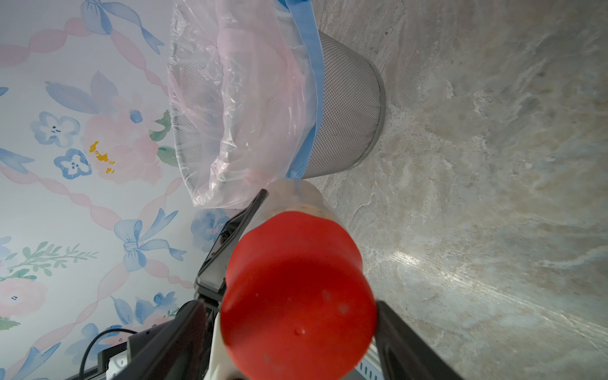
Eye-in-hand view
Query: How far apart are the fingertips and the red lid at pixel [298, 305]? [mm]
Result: 20
